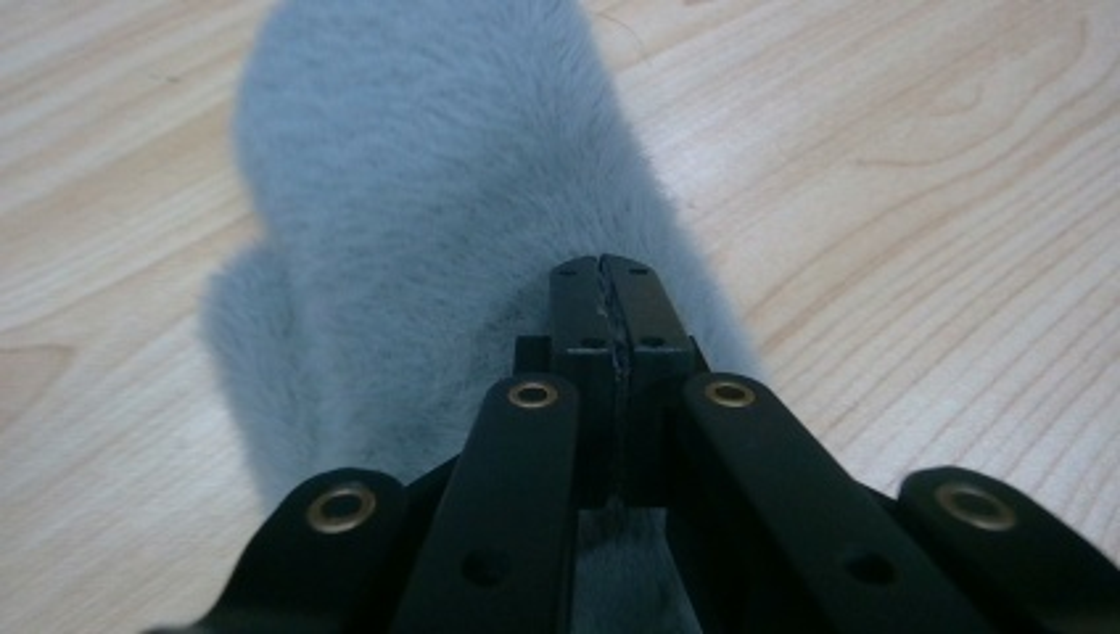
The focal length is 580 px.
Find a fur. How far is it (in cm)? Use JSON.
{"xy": [445, 167], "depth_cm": 12.9}
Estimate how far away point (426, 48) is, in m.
0.141
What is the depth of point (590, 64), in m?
0.143
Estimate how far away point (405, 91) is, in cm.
13.7
